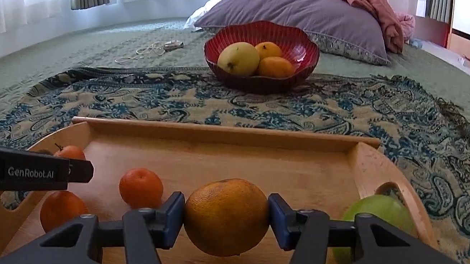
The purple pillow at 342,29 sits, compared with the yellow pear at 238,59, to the right in the photo.
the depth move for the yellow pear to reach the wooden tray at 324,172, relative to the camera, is closer
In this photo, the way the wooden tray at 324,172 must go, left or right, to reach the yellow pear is left.
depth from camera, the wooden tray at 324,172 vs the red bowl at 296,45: closer
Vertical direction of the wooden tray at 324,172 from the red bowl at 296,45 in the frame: down
